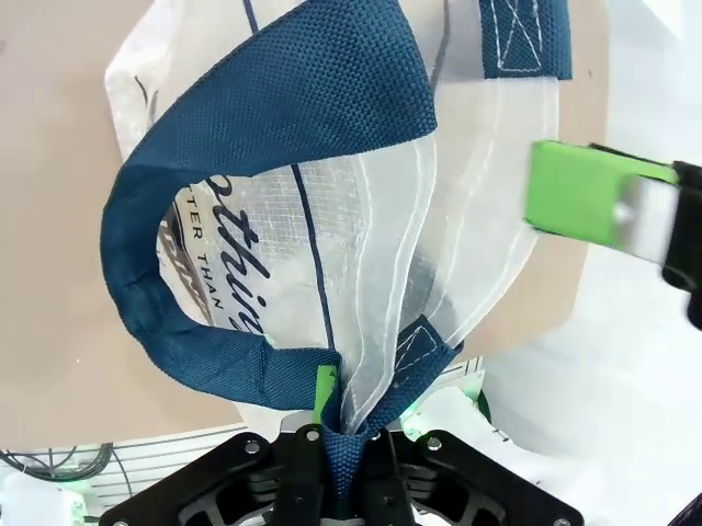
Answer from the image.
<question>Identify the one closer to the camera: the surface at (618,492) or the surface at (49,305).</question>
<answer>It looks like the surface at (49,305) is nearer.</answer>
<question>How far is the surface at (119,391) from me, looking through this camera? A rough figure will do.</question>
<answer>Its depth is about 34 cm.</answer>
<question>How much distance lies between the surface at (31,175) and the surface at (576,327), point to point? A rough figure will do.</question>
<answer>approx 90 cm</answer>
